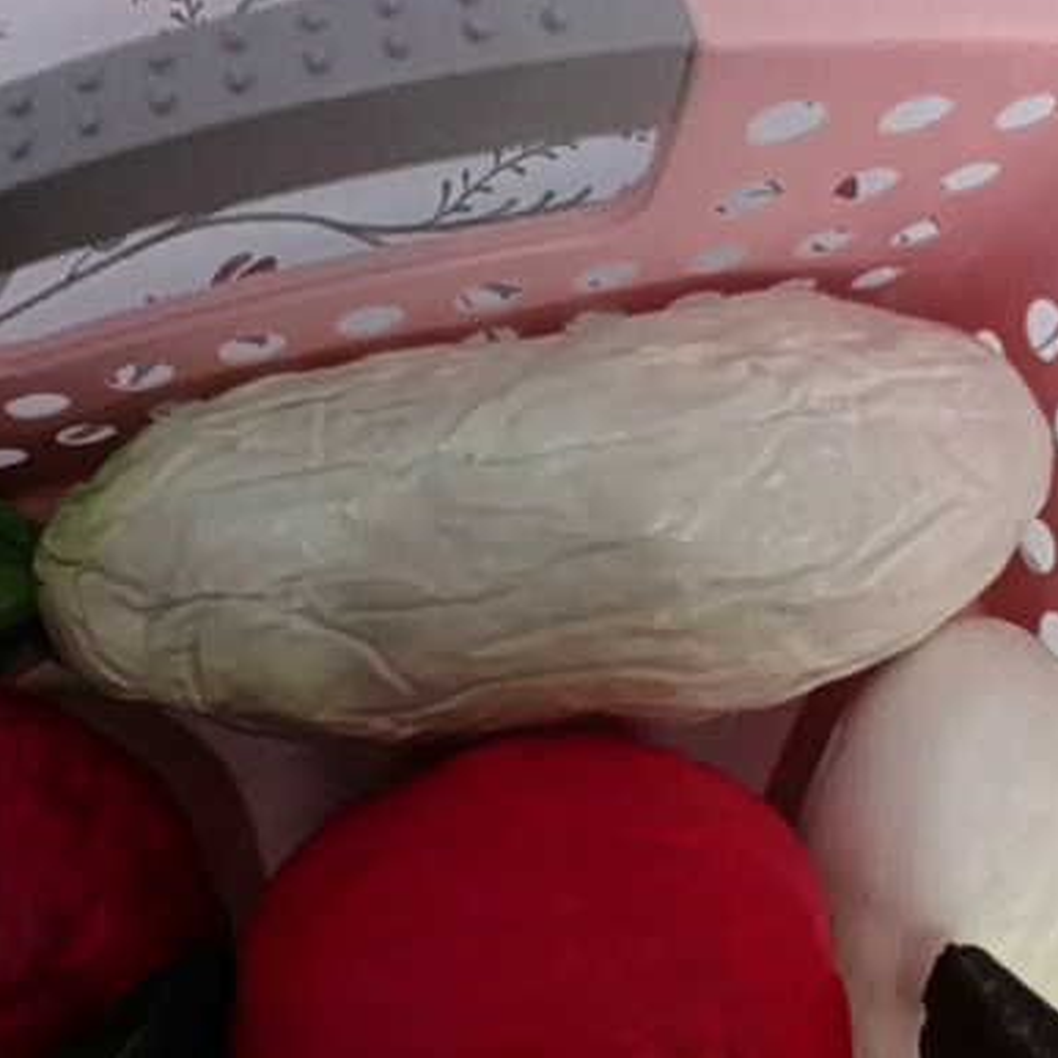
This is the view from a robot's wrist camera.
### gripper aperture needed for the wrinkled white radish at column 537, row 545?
4.4 cm

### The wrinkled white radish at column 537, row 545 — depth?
9.7 cm

